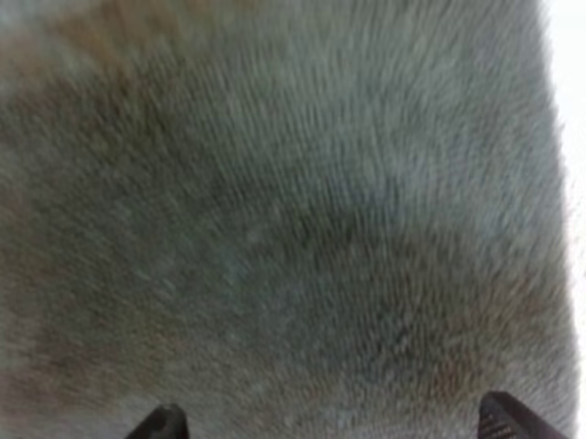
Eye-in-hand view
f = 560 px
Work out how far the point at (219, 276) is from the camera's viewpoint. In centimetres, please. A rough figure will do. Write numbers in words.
Thirteen centimetres.

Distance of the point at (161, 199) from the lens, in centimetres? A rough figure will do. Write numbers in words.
Thirteen centimetres.

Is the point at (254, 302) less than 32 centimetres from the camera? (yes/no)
Yes.

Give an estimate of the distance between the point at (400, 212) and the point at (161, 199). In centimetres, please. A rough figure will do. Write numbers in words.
Six centimetres.

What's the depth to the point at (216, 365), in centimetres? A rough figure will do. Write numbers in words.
Fourteen centimetres.

